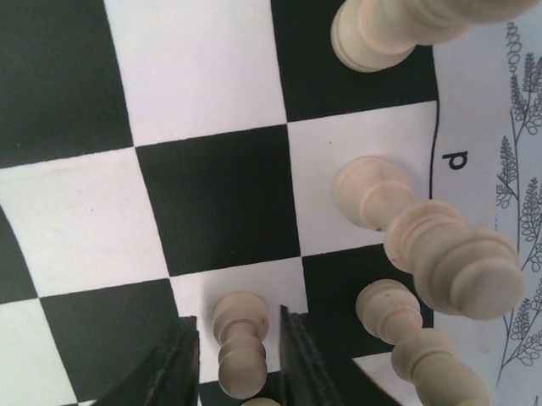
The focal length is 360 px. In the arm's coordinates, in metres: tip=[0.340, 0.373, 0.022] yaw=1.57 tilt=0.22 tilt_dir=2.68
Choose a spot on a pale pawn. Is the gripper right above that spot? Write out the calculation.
Pale pawn: pixel (241, 338)
Going straight down, the gripper lands at: (247, 335)
Error right in the image: about -0.002 m
Error up in the image: about 0.002 m
Image right, in the arm's axes = (cos(yaw), sin(yaw)) = (cos(1.57), sin(1.57)) = (0.001, 1.000)
Image up, in the arm's axes = (-sin(yaw), cos(yaw)) = (-1.000, 0.001)
Move = error right * image right + error up * image up = -0.002 * (0.001, 1.000) + 0.002 * (-1.000, 0.001) = (-0.002, -0.002) m
New position = tip + move = (0.340, 0.373) + (-0.002, -0.002) = (0.338, 0.371) m
Length of the move = sqrt((-0.002)^2 + (-0.002)^2) = 0.003 m
Lined up (within 0.02 m)? 0.003 < 0.02, so yes
